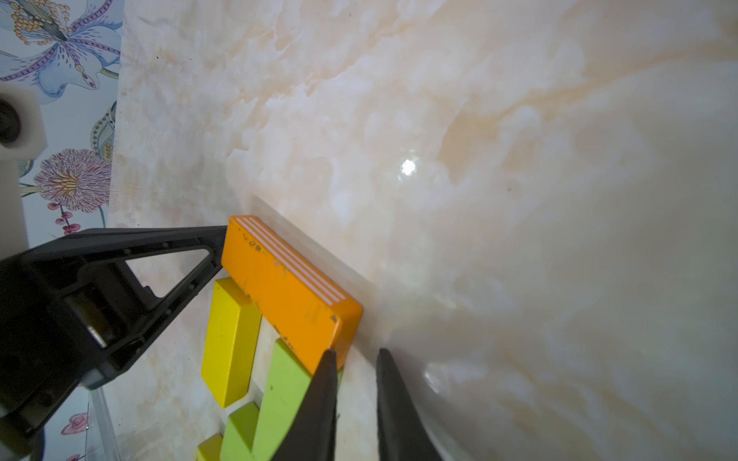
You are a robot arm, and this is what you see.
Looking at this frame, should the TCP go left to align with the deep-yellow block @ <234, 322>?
yes
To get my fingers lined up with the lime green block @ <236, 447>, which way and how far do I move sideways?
Maybe 2.5 inches to the left.
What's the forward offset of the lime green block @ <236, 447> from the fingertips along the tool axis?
The lime green block @ <236, 447>: 0.3 inches.
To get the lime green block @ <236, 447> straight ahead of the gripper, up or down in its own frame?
It's down in the gripper's frame.
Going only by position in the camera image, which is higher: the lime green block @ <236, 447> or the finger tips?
The finger tips are higher in the camera image.
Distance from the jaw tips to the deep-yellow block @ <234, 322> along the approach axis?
Still 1.4 inches.
